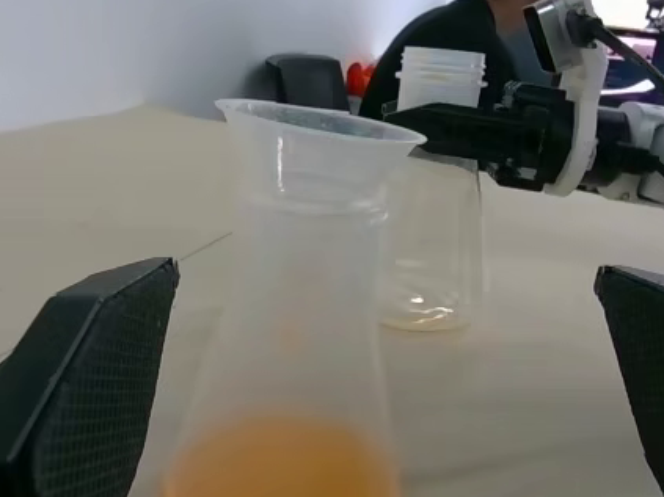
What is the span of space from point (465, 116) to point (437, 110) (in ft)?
0.050

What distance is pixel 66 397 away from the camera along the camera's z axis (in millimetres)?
63

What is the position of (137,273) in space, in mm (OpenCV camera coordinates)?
(-27, 4, 87)

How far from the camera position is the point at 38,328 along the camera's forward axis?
0.070 meters

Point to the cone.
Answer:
[319,146]

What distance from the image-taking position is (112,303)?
7.4 centimetres

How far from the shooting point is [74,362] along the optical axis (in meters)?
0.065

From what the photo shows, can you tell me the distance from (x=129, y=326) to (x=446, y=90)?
29.1 cm

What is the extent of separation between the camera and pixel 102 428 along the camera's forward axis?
0.070 m

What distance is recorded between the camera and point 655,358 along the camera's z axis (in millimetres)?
82

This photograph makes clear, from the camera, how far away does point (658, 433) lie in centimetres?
8.0

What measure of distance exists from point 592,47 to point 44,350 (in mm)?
316

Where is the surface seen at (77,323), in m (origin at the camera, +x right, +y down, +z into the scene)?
(-0.028, 0.008, 0.069)

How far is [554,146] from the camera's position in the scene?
32.4 cm

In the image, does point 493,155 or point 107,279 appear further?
point 493,155

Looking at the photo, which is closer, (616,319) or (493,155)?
(616,319)

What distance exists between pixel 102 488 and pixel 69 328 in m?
0.019
